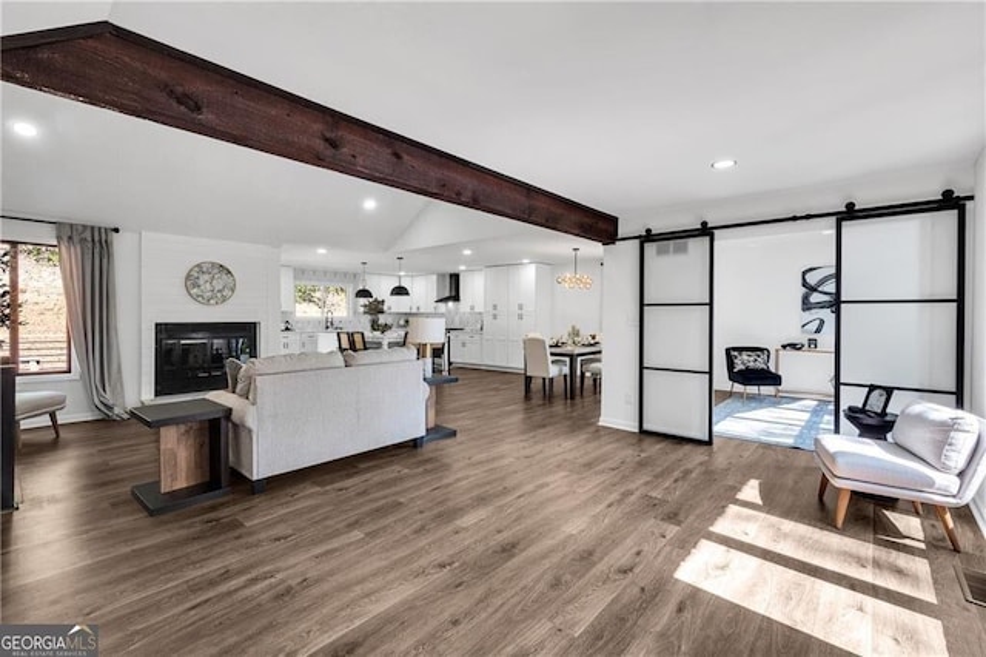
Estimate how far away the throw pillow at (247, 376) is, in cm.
352.0
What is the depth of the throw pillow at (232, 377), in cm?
393.6
